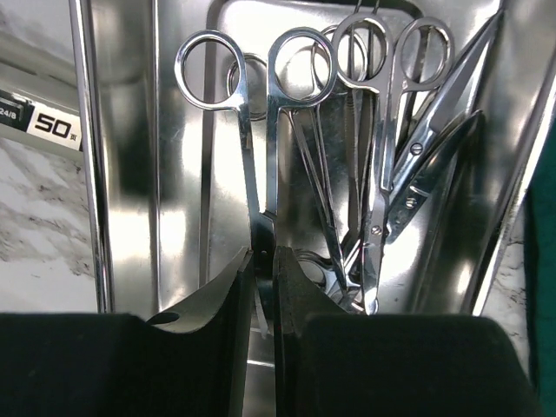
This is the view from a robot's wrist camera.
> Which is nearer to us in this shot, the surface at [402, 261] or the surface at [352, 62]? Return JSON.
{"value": "surface at [352, 62]"}
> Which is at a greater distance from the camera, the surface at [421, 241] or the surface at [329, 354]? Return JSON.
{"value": "surface at [421, 241]"}
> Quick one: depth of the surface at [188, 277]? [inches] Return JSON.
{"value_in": 7.4}
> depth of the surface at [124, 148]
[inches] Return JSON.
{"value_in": 6.4}
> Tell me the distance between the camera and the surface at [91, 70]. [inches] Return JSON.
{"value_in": 5.9}
